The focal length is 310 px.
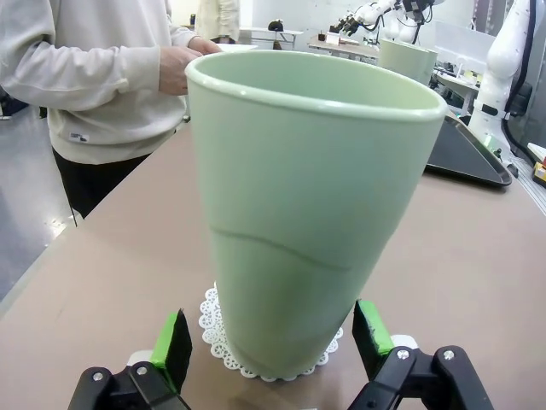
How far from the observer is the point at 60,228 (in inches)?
57.18

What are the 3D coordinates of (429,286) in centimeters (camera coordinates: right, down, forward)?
(13.2, 6.6, 23.3)

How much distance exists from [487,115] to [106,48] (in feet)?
3.417

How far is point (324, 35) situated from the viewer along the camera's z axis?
7.462ft

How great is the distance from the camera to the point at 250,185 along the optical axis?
8.1cm

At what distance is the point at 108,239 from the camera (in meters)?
0.244

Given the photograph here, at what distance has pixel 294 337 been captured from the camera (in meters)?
0.127

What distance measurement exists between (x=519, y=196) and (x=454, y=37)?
7.694 ft

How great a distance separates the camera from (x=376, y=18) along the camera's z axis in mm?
1960

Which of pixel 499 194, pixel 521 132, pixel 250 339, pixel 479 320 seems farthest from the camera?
pixel 521 132

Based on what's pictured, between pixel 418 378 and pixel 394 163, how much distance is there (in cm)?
7.4

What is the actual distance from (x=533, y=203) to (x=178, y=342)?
0.536m

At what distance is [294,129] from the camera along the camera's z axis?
6.7 cm

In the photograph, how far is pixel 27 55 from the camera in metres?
0.303

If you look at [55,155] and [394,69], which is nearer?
[394,69]

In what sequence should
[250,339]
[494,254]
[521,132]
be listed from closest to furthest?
[250,339], [494,254], [521,132]

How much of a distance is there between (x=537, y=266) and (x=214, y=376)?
354 millimetres

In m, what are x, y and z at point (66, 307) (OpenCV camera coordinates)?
(-0.150, 0.072, 0.182)

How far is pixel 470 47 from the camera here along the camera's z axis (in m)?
1.875

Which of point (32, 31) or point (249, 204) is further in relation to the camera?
point (32, 31)

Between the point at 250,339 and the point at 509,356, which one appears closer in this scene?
the point at 250,339

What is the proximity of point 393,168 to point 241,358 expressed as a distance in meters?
0.137

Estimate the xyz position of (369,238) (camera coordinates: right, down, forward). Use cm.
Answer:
(3.0, 1.0, 9.3)
